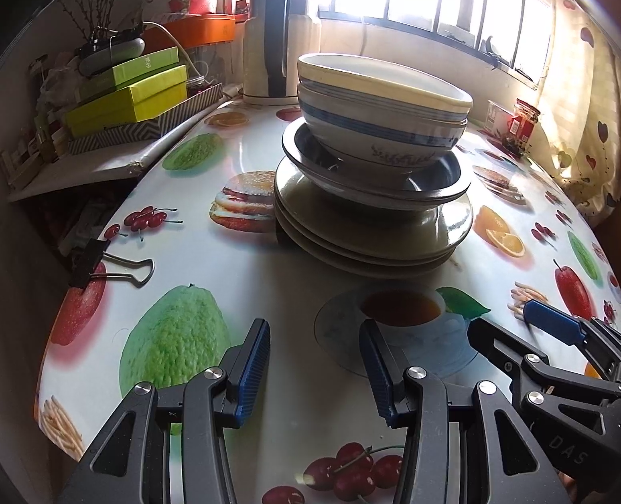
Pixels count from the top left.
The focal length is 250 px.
1. Given the desk at 274,275 and point 388,145, return the one closer to the camera. Reply in plain English.
Point 388,145 is in front.
2. How far away from the viewer does the grey-rimmed deep dish at 374,187 sit? Reply in plain English.
The grey-rimmed deep dish at 374,187 sits about 11.3 cm away.
3. What distance is point 236,112 from the camera at? Reply in plain English.
It's about 34.7 cm away.
4. i need the depth for point 362,253
Reply in plain English.
12.7 cm from the camera.
5. depth of point 464,196
Reply in plain English.
The depth is 16.2 cm.
